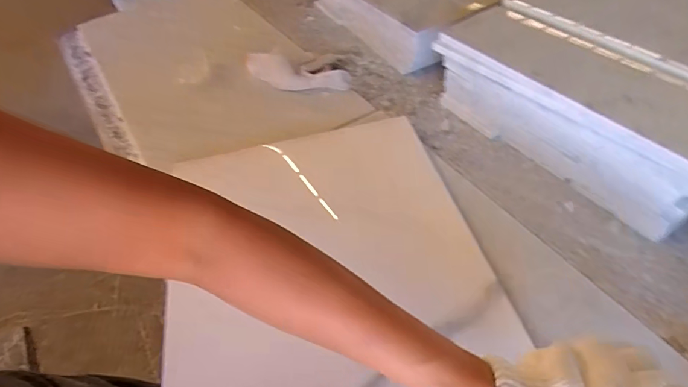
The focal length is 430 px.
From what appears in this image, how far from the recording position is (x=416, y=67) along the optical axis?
2.216 ft

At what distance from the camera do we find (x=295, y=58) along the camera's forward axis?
2.406 feet

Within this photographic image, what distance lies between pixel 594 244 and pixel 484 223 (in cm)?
10.9

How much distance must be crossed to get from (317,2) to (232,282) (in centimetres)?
72.6

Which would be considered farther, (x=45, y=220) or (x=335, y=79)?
(x=335, y=79)

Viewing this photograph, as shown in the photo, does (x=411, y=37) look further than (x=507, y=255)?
Yes

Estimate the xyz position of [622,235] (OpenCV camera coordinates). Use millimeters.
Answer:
(288, 43, 449)

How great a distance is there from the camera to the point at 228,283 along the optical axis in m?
0.288

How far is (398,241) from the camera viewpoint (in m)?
0.448

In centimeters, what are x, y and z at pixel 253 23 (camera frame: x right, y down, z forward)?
(-17.6, -33.2, 84.7)

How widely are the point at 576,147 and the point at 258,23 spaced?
0.635 m

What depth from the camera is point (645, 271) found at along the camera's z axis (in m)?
0.417

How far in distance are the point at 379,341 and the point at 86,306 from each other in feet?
4.643

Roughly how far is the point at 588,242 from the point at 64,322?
1474 millimetres

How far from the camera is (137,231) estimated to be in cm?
25.8

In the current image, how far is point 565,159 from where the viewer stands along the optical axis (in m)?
0.485

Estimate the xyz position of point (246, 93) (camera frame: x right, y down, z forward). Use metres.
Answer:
(-0.153, -0.157, 0.679)

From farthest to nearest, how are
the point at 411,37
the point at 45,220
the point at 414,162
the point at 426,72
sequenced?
the point at 426,72
the point at 411,37
the point at 414,162
the point at 45,220

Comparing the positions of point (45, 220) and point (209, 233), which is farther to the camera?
point (209, 233)

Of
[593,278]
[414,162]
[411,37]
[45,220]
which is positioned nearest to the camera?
[45,220]

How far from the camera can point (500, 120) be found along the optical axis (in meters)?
0.546

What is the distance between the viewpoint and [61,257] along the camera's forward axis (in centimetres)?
24.3

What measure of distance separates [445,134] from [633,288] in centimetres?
27.7
